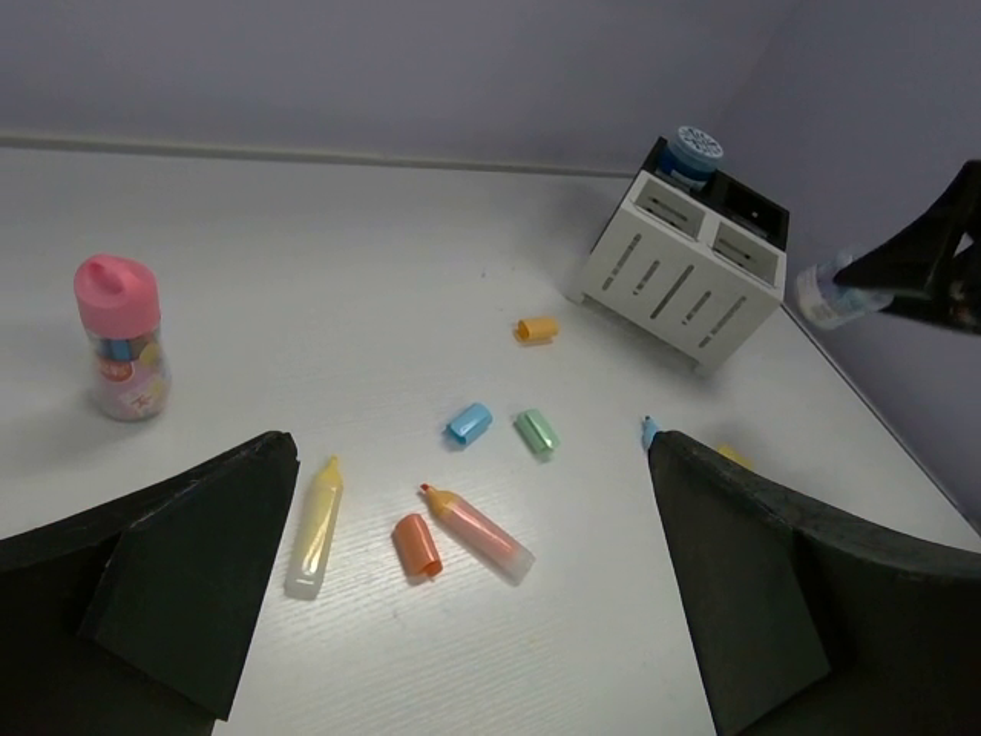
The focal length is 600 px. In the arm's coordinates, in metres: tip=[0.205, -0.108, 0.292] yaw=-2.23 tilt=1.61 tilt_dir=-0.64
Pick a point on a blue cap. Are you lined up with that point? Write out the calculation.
Blue cap: at (471, 422)
Spot straight below the gripper: (325, 708)
Error right in the image: about 0.080 m
Error up in the image: about 0.219 m
Image right, in the arm's axes = (cos(yaw), sin(yaw)) = (cos(-2.23), sin(-2.23)) = (-0.612, -0.790)
Image up, in the arm's axes = (-sin(yaw), cos(yaw)) = (0.790, -0.612)
Move = error right * image right + error up * image up = 0.080 * (-0.612, -0.790) + 0.219 * (0.790, -0.612) = (0.124, -0.197) m
New position = tip + move = (0.205, -0.108) + (0.124, -0.197) = (0.329, -0.305) m
Distance to move = sqrt(0.124^2 + (-0.197)^2) = 0.233 m
Lined up (within 0.02 m)? 0.233 >= 0.02, so no
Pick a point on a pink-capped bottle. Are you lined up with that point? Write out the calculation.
Pink-capped bottle: at (117, 298)
Spot straight below the gripper: (325, 708)
Error right in the image: about -0.161 m
Error up in the image: about 0.166 m
Image right, in the arm's axes = (cos(yaw), sin(yaw)) = (cos(-2.23), sin(-2.23)) = (-0.612, -0.790)
Image up, in the arm's axes = (-sin(yaw), cos(yaw)) = (0.790, -0.612)
Move = error right * image right + error up * image up = -0.161 * (-0.612, -0.790) + 0.166 * (0.790, -0.612) = (0.230, 0.026) m
New position = tip + move = (0.205, -0.108) + (0.230, 0.026) = (0.435, -0.082) m
Distance to move = sqrt(0.230^2 + 0.026^2) = 0.231 m
Lined up (within 0.02 m)? 0.231 >= 0.02, so no
